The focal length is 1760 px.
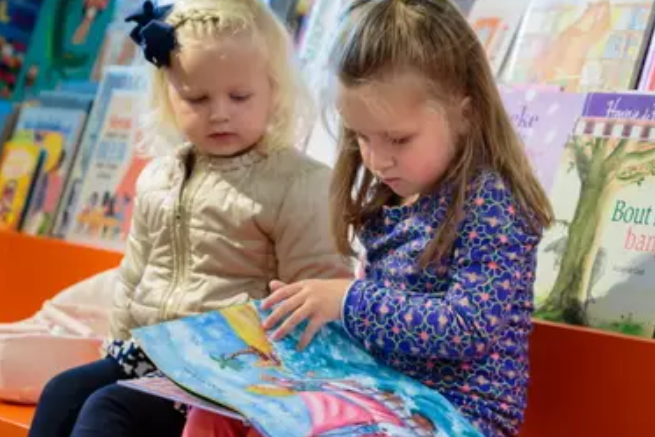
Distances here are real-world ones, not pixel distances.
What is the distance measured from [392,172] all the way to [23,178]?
6.34ft

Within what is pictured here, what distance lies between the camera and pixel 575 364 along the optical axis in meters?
2.95

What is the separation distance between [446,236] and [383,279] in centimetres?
15

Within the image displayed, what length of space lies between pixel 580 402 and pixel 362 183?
51 cm

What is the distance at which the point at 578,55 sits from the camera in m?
3.36

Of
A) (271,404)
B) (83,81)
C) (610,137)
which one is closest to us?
(271,404)

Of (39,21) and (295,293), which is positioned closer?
(295,293)

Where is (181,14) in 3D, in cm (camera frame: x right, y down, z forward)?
(-26, -36, 309)

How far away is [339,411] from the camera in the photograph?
261 centimetres

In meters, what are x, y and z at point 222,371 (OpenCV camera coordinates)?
(-0.16, 0.23, 2.68)

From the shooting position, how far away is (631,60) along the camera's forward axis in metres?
3.28

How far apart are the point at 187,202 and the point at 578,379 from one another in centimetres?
75

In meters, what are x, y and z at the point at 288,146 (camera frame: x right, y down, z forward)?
(-0.07, -0.13, 3.14)

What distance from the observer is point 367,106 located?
2.70 meters

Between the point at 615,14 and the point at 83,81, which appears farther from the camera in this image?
the point at 83,81

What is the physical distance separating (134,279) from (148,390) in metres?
0.40

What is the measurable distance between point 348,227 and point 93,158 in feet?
4.75

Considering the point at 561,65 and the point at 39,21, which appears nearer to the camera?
the point at 561,65

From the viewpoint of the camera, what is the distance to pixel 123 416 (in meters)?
2.92

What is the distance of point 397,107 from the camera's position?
8.85 feet

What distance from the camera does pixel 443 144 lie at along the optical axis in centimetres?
273

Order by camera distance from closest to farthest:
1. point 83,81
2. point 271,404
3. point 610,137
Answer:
point 271,404, point 610,137, point 83,81

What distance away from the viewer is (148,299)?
313cm
